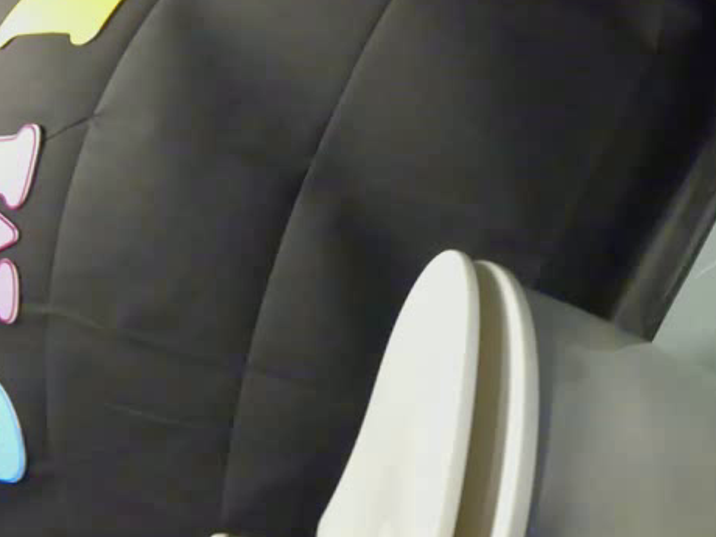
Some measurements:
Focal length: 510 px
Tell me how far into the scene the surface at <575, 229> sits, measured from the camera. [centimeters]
70.6 cm
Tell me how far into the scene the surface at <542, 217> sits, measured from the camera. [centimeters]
70.5 cm
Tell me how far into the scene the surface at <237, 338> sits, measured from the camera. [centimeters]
75.3 cm
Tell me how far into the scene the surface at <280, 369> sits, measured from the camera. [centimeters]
76.0 cm
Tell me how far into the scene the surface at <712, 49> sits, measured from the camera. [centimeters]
64.1 cm
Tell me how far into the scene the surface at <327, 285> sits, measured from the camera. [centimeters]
73.3 cm
